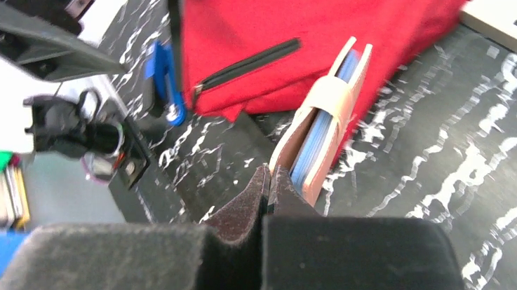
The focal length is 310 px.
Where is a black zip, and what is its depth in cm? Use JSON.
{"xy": [278, 52], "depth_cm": 34.1}
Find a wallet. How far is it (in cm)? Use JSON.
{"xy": [305, 150], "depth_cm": 15.6}
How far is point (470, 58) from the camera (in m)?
0.31
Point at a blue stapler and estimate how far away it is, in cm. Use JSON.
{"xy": [162, 96], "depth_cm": 48.0}
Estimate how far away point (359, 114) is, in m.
0.32
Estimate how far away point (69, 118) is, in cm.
47.3
